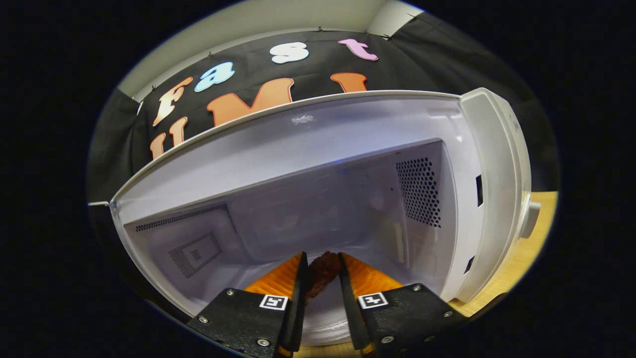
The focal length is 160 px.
Out of the surface at (357, 73) and the surface at (433, 132), the one further from the camera is the surface at (357, 73).
From the camera's viewpoint, the farther of the open microwave seen at (447, 149) and the surface at (434, 214) is the surface at (434, 214).
Along the camera's viewing axis, the surface at (334, 66) is 20.4 in out.
The camera sees the surface at (324, 87) at a depth of 20.1 in.
The z-distance from the camera to the surface at (283, 293) is 2.9 in.
The depth of the surface at (293, 290) is 3.0 in.
